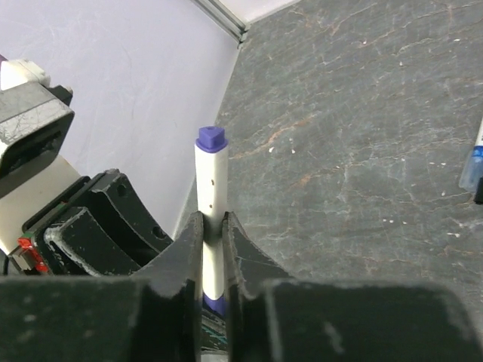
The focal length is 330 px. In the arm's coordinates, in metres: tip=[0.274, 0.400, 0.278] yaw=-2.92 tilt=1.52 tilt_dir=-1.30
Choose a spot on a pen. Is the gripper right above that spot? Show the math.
Pen: pixel (478, 154)
Where the gripper would land: (214, 218)
Offset right in the image ≈ 0.093 m
Offset up in the image ≈ 0.122 m
Image right, in the arm's axes = (cos(yaw), sin(yaw)) = (cos(-2.92), sin(-2.92)) = (-0.976, -0.220)
Image up, in the arm's axes = (-sin(yaw), cos(yaw)) = (0.220, -0.976)
Move = offset right * image right + offset up * image up = 0.093 * (-0.976, -0.220) + 0.122 * (0.220, -0.976) = (-0.064, -0.140) m
New position = tip + move = (0.274, 0.400) + (-0.064, -0.140) = (0.210, 0.260) m
Length of the move = sqrt((-0.064)^2 + (-0.140)^2) = 0.154 m
Lined up (within 0.02 m)? 0.154 >= 0.02, so no
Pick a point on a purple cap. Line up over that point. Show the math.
Purple cap: pixel (211, 142)
Where the gripper would land: (214, 218)
Offset right in the image ≈ 0.026 m
Offset up in the image ≈ 0.014 m
Image right, in the arm's axes = (cos(yaw), sin(yaw)) = (cos(-2.92), sin(-2.92)) = (-0.976, -0.220)
Image up, in the arm's axes = (-sin(yaw), cos(yaw)) = (0.220, -0.976)
Move = offset right * image right + offset up * image up = 0.026 * (-0.976, -0.220) + 0.014 * (0.220, -0.976) = (-0.022, -0.019) m
New position = tip + move = (0.274, 0.400) + (-0.022, -0.019) = (0.252, 0.381) m
Length of the move = sqrt((-0.022)^2 + (-0.019)^2) = 0.029 m
Already lined up (within 0.02 m)? 0.029 >= 0.02, so no
